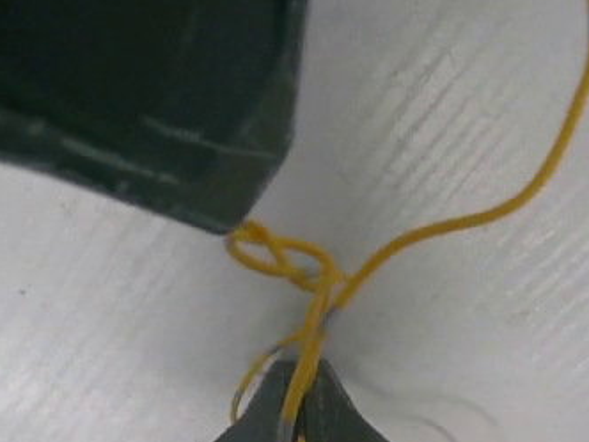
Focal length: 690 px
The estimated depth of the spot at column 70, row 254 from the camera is 0.14 meters.
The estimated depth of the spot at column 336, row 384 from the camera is 0.12 meters.
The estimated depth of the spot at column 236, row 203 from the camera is 0.07 meters.
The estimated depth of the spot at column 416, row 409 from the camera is 0.15 meters.
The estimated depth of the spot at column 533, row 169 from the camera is 0.13 meters.
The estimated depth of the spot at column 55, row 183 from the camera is 0.13 meters.
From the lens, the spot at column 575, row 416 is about 0.15 meters away.
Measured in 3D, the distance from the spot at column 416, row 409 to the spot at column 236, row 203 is 0.10 meters.
